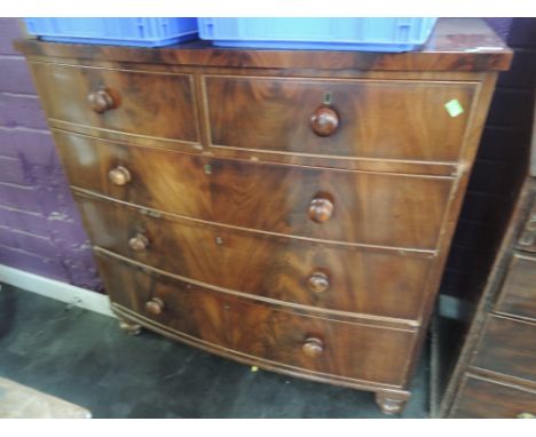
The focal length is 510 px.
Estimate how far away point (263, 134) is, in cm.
110.8
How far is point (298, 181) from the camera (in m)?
1.14
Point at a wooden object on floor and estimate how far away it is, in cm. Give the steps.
Location: (274, 191)
Opposite edges: (61, 153), (456, 219)
Size in the image = √((456 - 61)² + (219 - 153)²) = 400 px
Actual size ≈ 93.6 cm
Depth = focal length · actual size / size in the image = 510 · 93.6 / 400 = 119.3 cm
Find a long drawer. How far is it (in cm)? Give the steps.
Location: (265, 193)
Opposite edges: (65, 166), (440, 217)
Size in the image = √((440 - 65)² + (217 - 166)²) = 378 px
Actual size ≈ 87.3 cm
Depth = focal length · actual size / size in the image = 510 · 87.3 / 378 = 117.8 cm
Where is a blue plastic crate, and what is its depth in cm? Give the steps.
Location: (320, 33)
Opposite edges: (201, 31), (430, 33)
Size in the image = √((430 - 201)² + (33 - 31)²) = 229 px
Actual size ≈ 43.9 cm
Depth = focal length · actual size / size in the image = 510 · 43.9 / 229 = 97.8 cm
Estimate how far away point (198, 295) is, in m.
1.46
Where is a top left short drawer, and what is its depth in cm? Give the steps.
Location: (119, 101)
Opposite edges: (37, 86), (195, 112)
Size in the image = √((195 - 37)² + (112 - 86)²) = 160 px
Actual size ≈ 37.5 cm
Depth = focal length · actual size / size in the image = 510 · 37.5 / 160 = 119.5 cm
